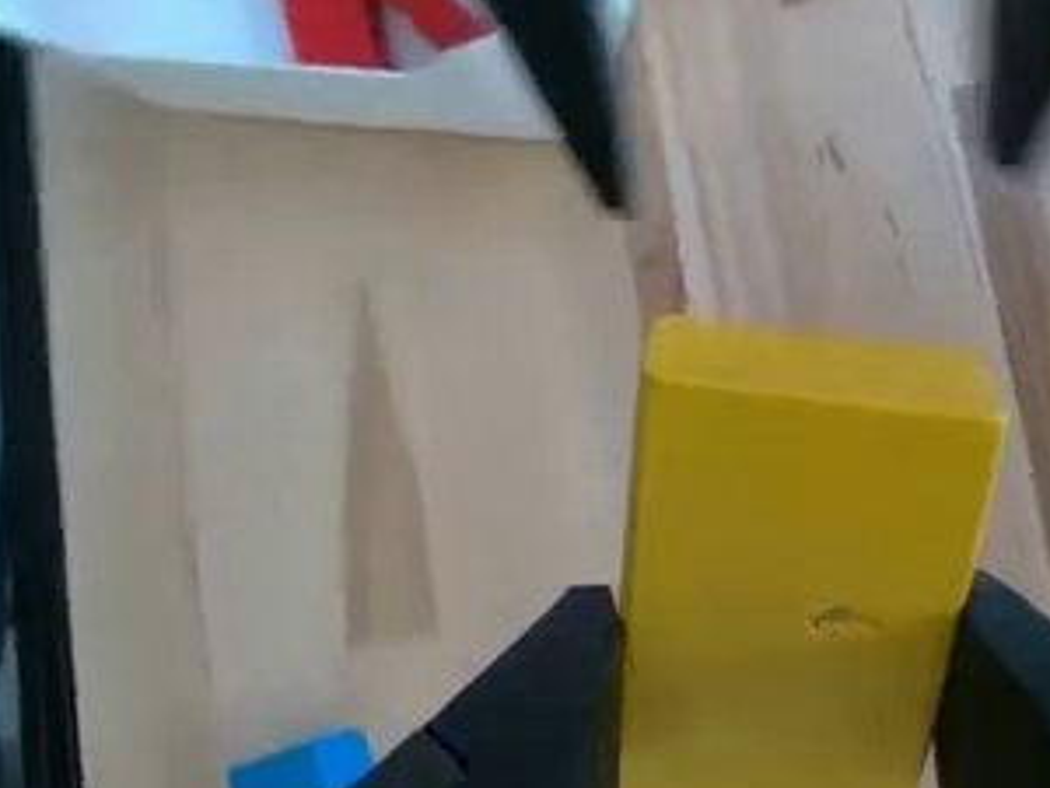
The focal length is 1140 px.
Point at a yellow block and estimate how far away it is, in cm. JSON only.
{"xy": [820, 443], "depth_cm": 8.9}
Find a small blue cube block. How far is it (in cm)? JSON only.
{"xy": [281, 782], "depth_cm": 32.7}
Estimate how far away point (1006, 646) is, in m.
0.088
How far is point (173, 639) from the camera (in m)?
0.374
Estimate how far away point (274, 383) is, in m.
0.377
